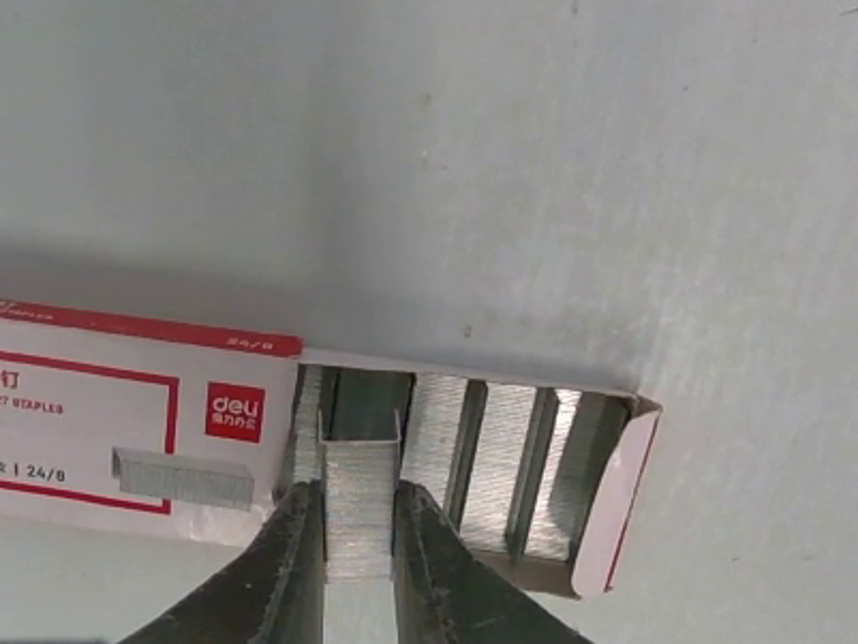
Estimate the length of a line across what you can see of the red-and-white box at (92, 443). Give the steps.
Actual size: about 4.1 cm
Endpoints: (81, 524), (110, 314)
Size in the image = sqrt((110 - 81)^2 + (524 - 314)^2) = 212 px
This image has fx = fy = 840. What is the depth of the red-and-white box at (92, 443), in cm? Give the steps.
Distance = focal length * actual size / size in the image = 840 * 4.1 / 212 = 16.2 cm
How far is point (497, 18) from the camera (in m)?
0.14
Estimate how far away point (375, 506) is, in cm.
15.3
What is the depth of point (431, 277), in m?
0.15
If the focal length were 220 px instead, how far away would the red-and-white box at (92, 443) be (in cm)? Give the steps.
Distance = focal length * actual size / size in the image = 220 * 4.1 / 212 = 4.3 cm
